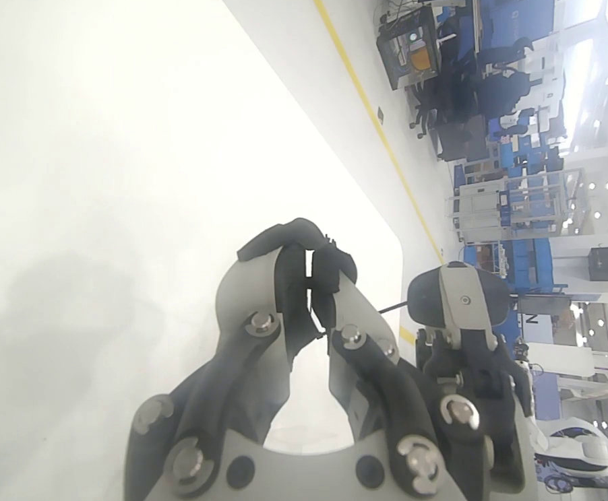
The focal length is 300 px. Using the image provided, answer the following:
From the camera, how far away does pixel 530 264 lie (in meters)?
5.575

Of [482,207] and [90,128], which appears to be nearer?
[90,128]

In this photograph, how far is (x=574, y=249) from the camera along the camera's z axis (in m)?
5.645

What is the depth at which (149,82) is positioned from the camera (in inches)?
9.13

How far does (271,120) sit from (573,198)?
697.9 centimetres

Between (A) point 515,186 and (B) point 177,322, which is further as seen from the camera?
(A) point 515,186

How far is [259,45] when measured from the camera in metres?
1.346

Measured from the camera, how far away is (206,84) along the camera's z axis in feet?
0.906

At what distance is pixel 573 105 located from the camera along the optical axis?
18.767ft

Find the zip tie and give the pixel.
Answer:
(392, 307)

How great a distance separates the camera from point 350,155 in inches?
79.95

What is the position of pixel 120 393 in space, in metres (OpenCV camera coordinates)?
(-0.118, 0.094, 0.197)

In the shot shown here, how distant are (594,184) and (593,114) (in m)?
1.346

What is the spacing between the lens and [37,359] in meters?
0.165

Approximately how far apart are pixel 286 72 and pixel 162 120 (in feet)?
4.840

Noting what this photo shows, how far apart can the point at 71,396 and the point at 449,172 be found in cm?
595.5

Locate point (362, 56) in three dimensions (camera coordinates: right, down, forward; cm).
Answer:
(44.5, -145.2, 228.5)

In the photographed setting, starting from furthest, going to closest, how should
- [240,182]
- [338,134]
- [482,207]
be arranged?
[482,207] > [338,134] > [240,182]
